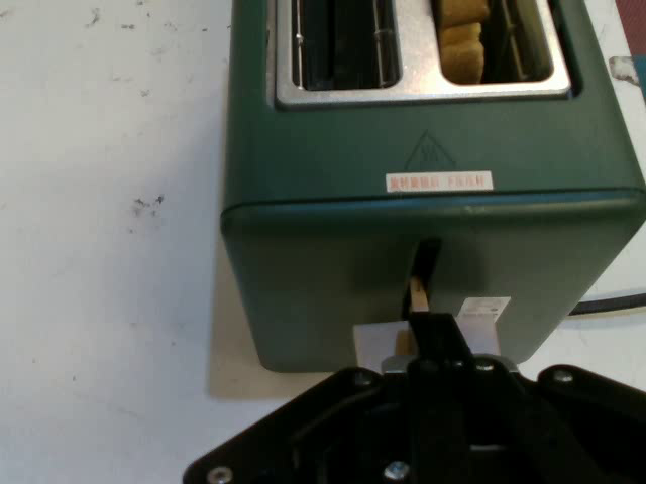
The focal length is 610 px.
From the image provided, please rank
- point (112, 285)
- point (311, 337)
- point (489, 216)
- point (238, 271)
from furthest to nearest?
point (112, 285) > point (311, 337) > point (238, 271) > point (489, 216)

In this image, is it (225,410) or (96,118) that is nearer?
(225,410)

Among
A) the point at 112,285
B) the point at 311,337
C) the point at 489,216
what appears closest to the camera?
the point at 489,216

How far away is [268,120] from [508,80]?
0.329 ft

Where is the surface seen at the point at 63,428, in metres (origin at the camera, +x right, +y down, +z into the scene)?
(-0.130, 0.094, 0.308)

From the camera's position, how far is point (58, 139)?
1.298 ft

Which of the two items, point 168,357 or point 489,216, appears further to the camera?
point 168,357

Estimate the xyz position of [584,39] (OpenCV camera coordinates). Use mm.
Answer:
(87, -67, 206)

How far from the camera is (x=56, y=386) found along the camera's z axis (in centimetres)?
31.8

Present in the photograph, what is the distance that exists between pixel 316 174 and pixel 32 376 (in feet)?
0.736

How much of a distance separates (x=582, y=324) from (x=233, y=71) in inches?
9.16

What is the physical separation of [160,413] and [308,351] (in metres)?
0.089

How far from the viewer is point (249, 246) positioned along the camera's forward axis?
0.606ft

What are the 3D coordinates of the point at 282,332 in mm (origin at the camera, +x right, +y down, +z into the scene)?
(-17, 38, 255)

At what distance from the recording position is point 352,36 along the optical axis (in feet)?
1.044

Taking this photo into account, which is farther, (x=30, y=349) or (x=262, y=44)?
(x=30, y=349)

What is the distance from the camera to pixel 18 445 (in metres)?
0.305

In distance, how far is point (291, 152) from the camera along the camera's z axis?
7.25 inches

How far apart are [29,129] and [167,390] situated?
204 mm

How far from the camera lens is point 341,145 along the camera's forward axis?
0.606 ft

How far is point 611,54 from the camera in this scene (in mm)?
419

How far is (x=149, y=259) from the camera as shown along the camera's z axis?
35.2cm

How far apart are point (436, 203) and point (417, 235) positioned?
1.1 centimetres
